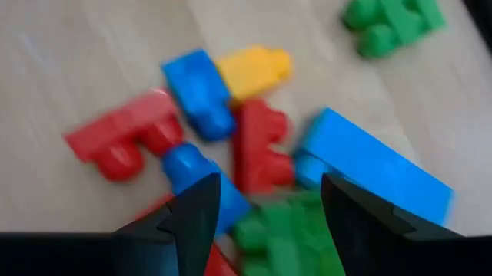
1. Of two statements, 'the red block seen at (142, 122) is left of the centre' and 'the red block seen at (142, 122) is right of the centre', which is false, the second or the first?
the second
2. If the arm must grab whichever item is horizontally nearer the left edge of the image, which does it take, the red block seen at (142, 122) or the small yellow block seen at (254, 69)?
the red block
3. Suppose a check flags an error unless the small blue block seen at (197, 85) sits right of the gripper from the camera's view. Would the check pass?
no
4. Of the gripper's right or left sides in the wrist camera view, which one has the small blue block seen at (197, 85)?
left
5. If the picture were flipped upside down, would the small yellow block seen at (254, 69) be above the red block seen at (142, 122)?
no
